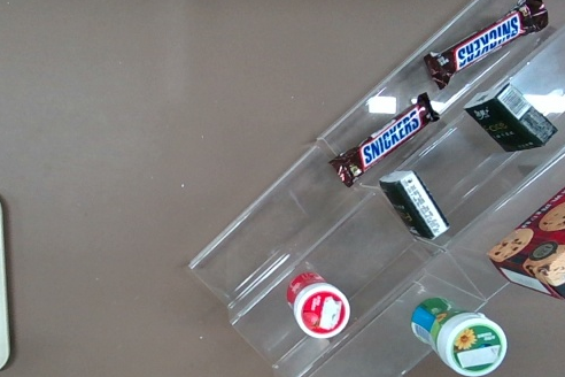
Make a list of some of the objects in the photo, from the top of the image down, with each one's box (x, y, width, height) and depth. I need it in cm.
chocolate bar: [330, 93, 109, 93]; 50.7 cm
chocolate bar: [379, 171, 70, 68]; 43.6 cm
red and white container: [287, 271, 63, 67]; 40.8 cm
green lidded white container: [411, 298, 97, 79]; 37.9 cm

